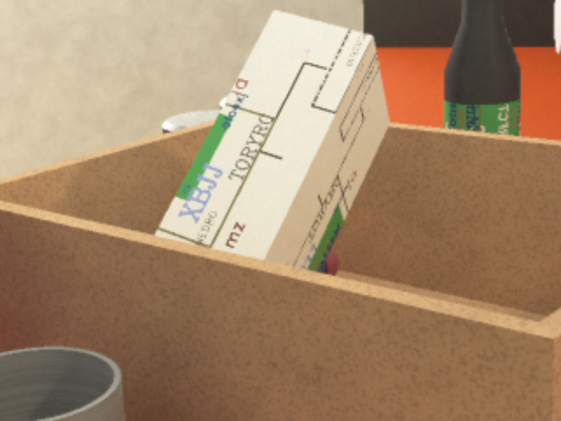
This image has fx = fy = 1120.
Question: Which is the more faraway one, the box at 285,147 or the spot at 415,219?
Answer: spot at 415,219

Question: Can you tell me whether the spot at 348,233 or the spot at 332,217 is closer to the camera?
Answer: spot at 332,217

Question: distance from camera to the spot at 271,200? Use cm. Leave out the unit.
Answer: 59.3

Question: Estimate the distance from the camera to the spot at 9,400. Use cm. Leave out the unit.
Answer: 54.1

